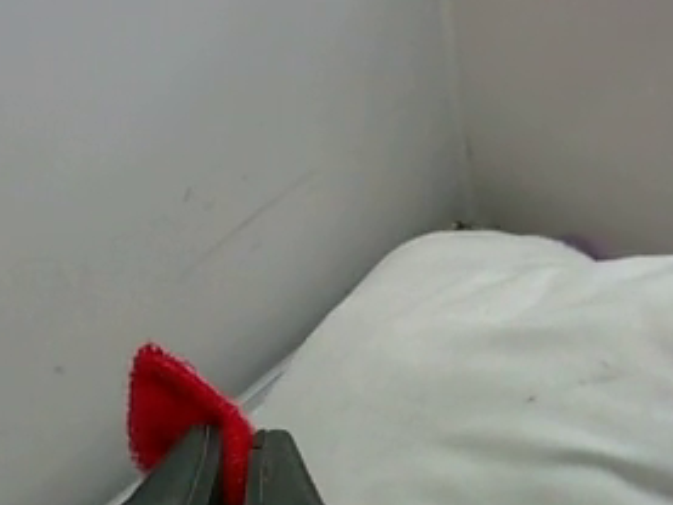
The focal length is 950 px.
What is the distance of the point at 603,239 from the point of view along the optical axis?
95.8 centimetres

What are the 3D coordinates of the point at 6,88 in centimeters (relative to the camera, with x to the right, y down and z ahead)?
(-22.1, -10.9, 63.2)

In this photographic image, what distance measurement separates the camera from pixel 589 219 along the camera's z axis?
3.147 ft

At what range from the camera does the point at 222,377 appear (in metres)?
0.910

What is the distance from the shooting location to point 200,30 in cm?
73.4

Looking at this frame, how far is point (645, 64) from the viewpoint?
818 millimetres

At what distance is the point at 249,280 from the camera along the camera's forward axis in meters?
0.886

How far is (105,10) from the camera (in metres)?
0.665

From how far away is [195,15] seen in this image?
724 mm

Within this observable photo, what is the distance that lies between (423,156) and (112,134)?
38.9cm

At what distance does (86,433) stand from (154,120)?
0.281 metres

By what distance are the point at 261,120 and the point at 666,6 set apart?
333 mm

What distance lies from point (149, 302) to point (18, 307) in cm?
12.8

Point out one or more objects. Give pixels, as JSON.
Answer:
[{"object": "pillow", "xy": [632, 426]}]

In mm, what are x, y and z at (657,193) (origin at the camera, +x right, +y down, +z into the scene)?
(287, -52, 882)
